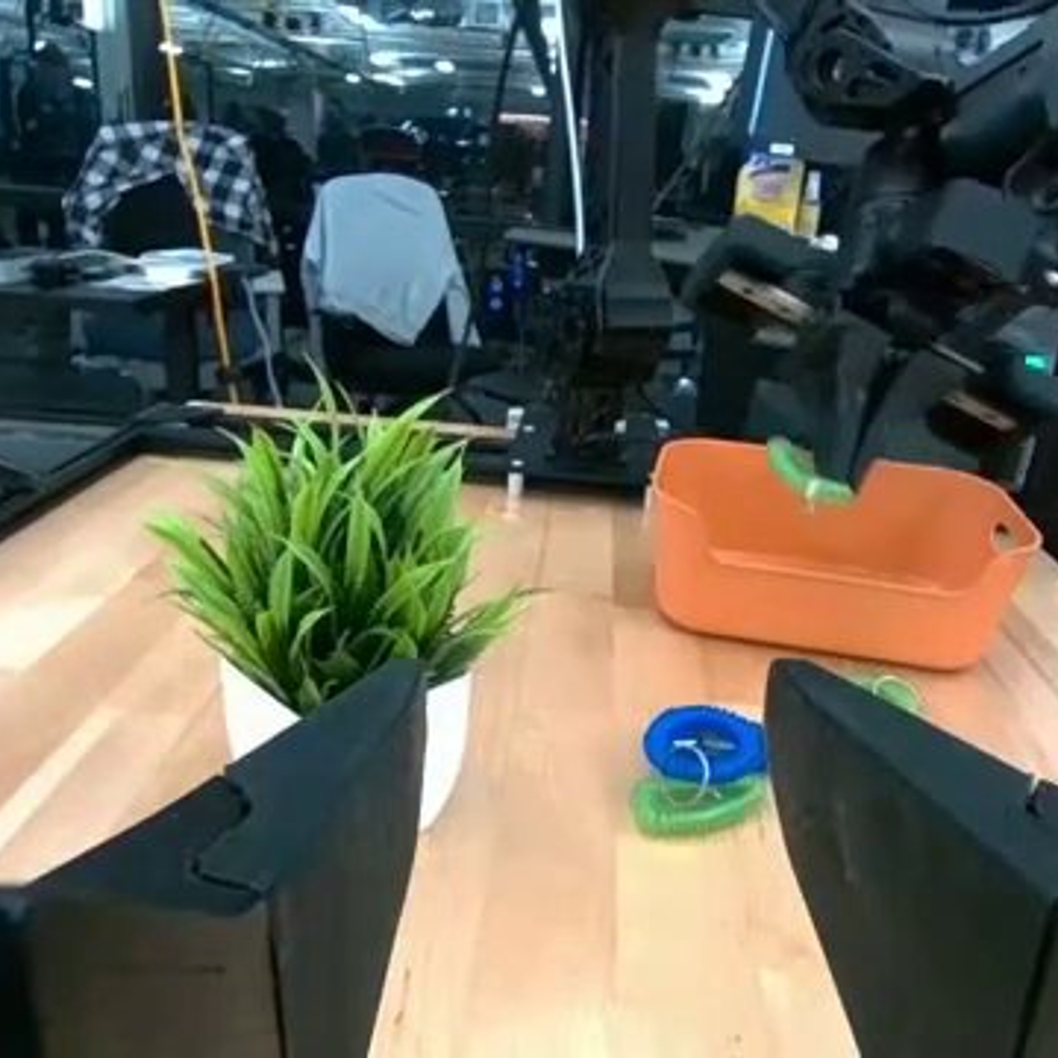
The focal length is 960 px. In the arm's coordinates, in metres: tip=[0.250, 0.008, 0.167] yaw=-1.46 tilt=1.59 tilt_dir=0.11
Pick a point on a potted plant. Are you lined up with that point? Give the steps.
Potted plant: at (321, 574)
Spot straight below the gripper: below the picture
Offset right in the picture ≈ -0.066 m
Offset up in the picture ≈ 0.175 m
Picture right, in the arm's axes = (cos(yaw), sin(yaw)) = (cos(-1.46), sin(-1.46)) = (0.111, -0.994)
Picture up, in the arm's axes = (-sin(yaw), cos(yaw)) = (0.994, 0.111)
Move = offset right × picture right + offset up × picture up = -0.066 × (0.111, -0.994) + 0.175 × (0.994, 0.111) = (0.167, 0.085) m
Goal = tip + move = (0.250, 0.008) + (0.167, 0.085) = (0.417, 0.093) m
Length of the move = √(0.167² + 0.085²) = 0.187 m
Lined up (within 0.02 m)? 0.187 ≥ 0.02, so no
